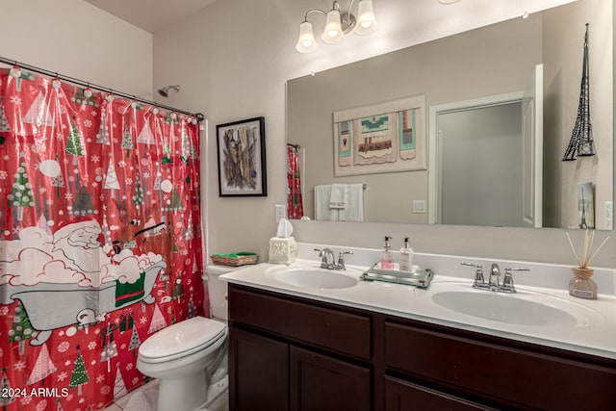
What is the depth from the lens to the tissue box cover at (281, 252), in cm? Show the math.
Edge pixels: (268, 250), (297, 250)
Actual size parallel to the image plane: about 17.3 cm
Apparent size = 297 - 268 = 29 px
Focal length: about 280 px
Distance from the camera = focal length * actual size / apparent size = 280 * 17.3 / 29 = 167.0 cm
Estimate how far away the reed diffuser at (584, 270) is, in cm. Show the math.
Edge pixels: (589, 229), (575, 297)
Actual size parallel to the image plane: about 26.8 cm
Apparent size = sqrt((589 - 575)^2 + (297 - 229)^2) = 69 px
Distance from the camera = focal length * actual size / apparent size = 280 * 26.8 / 69 = 108.8 cm
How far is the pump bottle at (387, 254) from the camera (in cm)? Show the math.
Edge pixels: (387, 235), (386, 269)
Actual size parallel to the image plane: about 16.8 cm
Apparent size = sqrt((387 - 386)^2 + (269 - 235)^2) = 34 px
Distance from the camera = focal length * actual size / apparent size = 280 * 16.8 / 34 = 138.4 cm
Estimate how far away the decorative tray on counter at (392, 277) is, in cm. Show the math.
Edge pixels: (366, 270), (432, 279)
Actual size parallel to the image plane: about 31.1 cm
Apparent size = sqrt((432 - 366)^2 + (279 - 270)^2) = 67 px
Distance from the camera = focal length * actual size / apparent size = 280 * 31.1 / 67 = 130.0 cm
